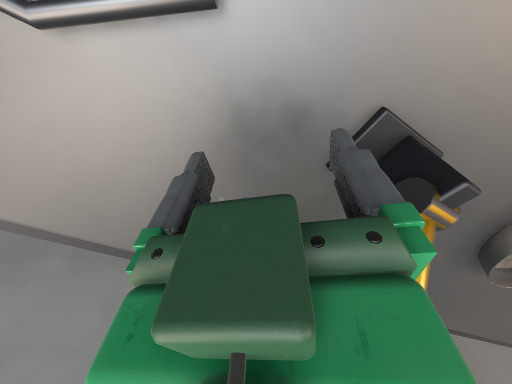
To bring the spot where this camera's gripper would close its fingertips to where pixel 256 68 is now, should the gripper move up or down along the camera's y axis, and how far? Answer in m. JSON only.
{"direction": "up", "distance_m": 0.079}

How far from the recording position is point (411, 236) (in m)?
0.072

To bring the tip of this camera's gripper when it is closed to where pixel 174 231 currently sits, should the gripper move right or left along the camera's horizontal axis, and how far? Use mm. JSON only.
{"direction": "left", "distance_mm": 50}

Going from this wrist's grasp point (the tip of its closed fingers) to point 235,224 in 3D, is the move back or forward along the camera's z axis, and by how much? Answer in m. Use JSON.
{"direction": "back", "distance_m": 0.104}

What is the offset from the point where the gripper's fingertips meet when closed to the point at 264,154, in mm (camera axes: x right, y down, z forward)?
(1, -15, 73)

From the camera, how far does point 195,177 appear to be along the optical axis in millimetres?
131

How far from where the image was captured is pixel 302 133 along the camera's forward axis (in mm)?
211

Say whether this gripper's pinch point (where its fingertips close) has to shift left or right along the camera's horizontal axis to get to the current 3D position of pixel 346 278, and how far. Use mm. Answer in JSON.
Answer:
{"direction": "right", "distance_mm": 18}

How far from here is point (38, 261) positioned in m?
1.382

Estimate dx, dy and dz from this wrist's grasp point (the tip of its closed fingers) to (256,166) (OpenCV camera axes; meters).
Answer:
(-0.008, -0.003, 0.084)

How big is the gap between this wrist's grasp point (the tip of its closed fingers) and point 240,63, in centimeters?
8.5

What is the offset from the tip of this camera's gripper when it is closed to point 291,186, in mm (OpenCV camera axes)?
(39, 21, 106)

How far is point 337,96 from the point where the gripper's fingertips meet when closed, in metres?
0.098

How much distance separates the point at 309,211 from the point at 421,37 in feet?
0.694

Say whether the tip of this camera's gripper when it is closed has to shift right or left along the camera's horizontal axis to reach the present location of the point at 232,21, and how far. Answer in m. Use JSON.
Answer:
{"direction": "left", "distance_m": 0.026}

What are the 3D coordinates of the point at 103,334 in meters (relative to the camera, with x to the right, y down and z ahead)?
(-1.013, 0.946, 1.311)

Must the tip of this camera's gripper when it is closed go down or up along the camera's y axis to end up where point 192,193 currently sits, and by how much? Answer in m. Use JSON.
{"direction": "down", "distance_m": 0.029}

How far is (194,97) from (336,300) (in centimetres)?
19.5

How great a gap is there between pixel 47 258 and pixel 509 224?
223.7cm

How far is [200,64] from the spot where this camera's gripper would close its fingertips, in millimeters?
99
